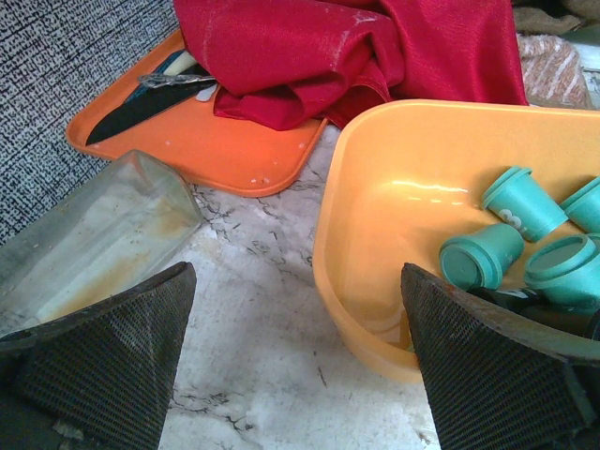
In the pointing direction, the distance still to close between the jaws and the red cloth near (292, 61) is 17 cm.
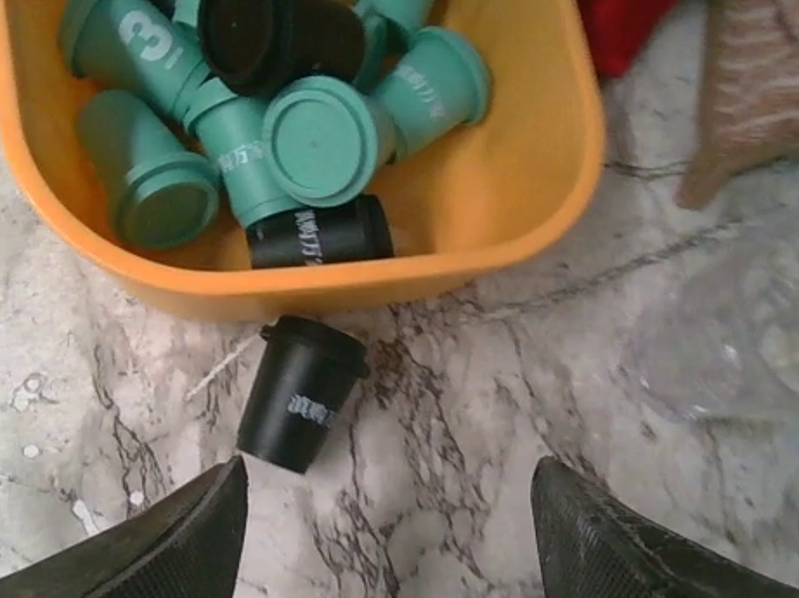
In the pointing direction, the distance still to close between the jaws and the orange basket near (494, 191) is 14 cm.
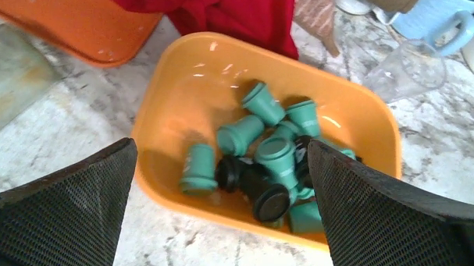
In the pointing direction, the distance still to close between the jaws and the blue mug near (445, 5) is 26 cm.
